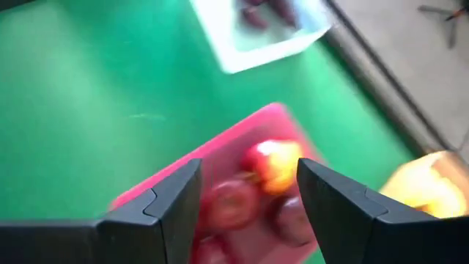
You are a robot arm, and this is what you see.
Operator: Assess: is the glossy red fruit at (231, 204) too wide for a finger spread of 5 centimetres?
A. No
B. Yes
Robot: B.
Operator: in the photo, does the pink-red tray at (269, 125) have to go down or up to get to the glossy red fruit at (231, 204)?
A. up
B. down
Robot: B.
Operator: Moving the red apple at (271, 158) toward the glossy red fruit at (231, 204): up or down, as seen in the picture?
A. down
B. up
Robot: A.
